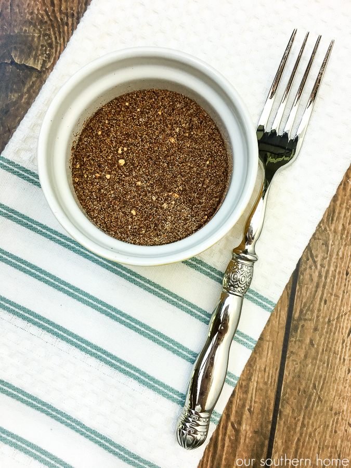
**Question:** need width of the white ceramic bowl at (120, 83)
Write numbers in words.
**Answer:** Four inches.

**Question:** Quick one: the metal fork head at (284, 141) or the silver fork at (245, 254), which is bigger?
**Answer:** The silver fork.

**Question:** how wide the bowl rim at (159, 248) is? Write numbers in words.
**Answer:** Four inches.

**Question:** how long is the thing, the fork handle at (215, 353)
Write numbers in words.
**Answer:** Four inches.

